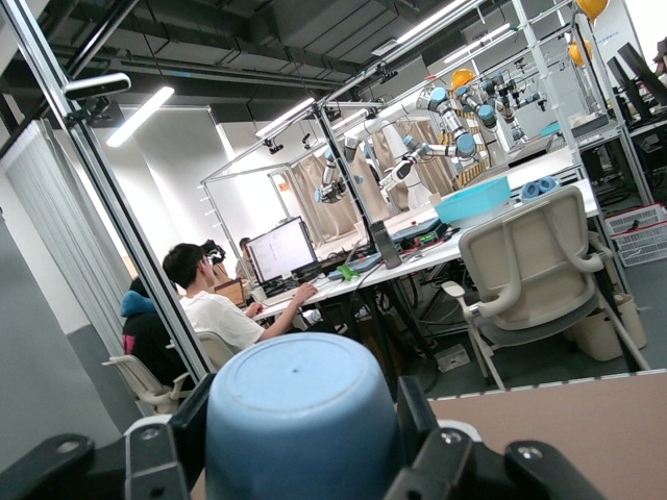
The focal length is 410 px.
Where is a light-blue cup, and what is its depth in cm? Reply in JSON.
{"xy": [302, 424], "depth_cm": 10.4}
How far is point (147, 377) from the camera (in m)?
2.165
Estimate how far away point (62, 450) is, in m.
0.100
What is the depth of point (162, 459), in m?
0.097
